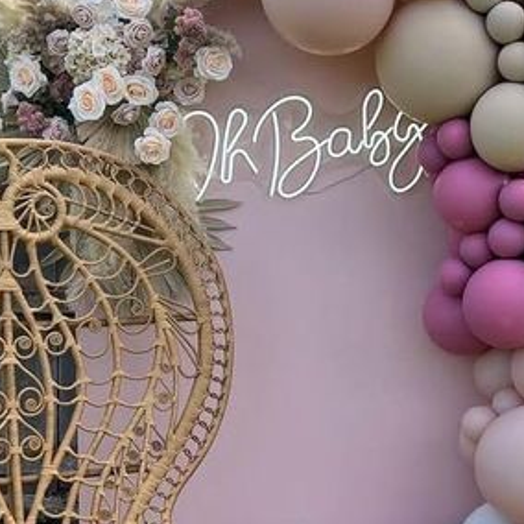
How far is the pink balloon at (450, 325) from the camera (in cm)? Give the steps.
Opposite edges: (436, 284), (473, 356)
Real size ≈ 18.3 cm
Size in pixels = sqrt((473 - 436)^2 + (356 - 284)^2) = 81 px
Focal length ≈ 1190 px
Depth = focal length * real size / size in pixels = 1190 * 18.3 / 81 = 268.9 cm
